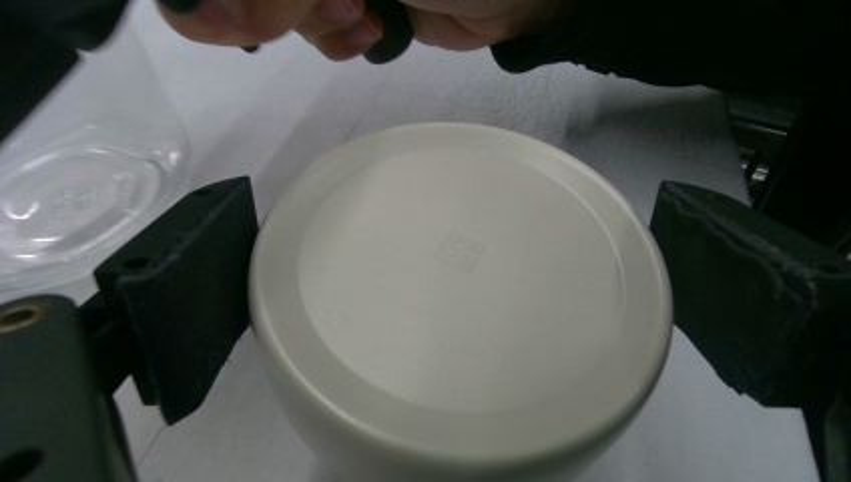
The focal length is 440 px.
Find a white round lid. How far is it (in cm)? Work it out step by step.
Position in the image: (456, 292)
Opposite edges: (249, 302), (671, 302)
Size in the image = 671 - 249 = 422 px
Actual size ≈ 7.0 cm
Distance from the camera = focal length × actual size / size in the image = 440 × 7.0 / 422 = 7.3 cm
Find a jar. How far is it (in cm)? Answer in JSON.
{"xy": [81, 189], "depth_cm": 19.4}
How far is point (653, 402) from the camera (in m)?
0.147
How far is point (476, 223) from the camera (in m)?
0.081
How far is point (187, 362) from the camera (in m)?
0.066
